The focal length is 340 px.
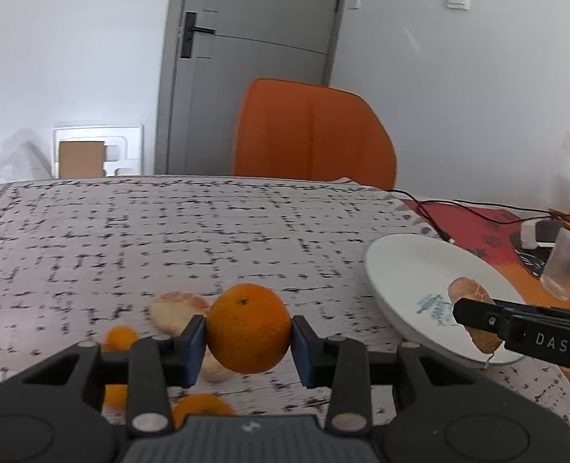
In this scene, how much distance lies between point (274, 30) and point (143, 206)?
1498 mm

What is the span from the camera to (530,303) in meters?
0.405

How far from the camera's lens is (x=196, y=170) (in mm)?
1754

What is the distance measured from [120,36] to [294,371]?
1.651 metres

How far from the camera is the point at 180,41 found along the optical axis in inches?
54.72

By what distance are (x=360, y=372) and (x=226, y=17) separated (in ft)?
5.687

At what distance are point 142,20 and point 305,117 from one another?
1.085 meters

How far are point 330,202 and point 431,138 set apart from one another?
2.738 ft

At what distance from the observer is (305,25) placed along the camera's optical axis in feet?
5.107

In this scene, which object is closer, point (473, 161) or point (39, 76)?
point (473, 161)

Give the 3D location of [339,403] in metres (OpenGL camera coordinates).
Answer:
(0.013, -0.038, -0.067)

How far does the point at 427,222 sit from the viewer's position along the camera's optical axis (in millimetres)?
535

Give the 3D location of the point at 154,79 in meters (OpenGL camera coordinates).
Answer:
(-0.614, 0.747, -1.446)

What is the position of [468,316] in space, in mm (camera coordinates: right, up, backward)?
(119, -53, -191)

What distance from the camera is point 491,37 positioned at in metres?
0.803

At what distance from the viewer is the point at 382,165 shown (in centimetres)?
89.9

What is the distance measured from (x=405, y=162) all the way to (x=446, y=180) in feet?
0.767

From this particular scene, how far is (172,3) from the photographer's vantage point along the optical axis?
4.179 feet

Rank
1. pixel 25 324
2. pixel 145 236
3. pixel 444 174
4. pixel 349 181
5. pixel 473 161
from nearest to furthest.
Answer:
pixel 25 324 < pixel 145 236 < pixel 349 181 < pixel 473 161 < pixel 444 174

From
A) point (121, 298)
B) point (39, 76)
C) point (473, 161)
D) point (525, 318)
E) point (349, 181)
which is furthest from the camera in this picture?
point (39, 76)

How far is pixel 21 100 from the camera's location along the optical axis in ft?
3.969

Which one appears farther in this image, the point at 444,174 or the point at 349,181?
the point at 444,174

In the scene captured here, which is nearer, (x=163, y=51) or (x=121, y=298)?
(x=121, y=298)
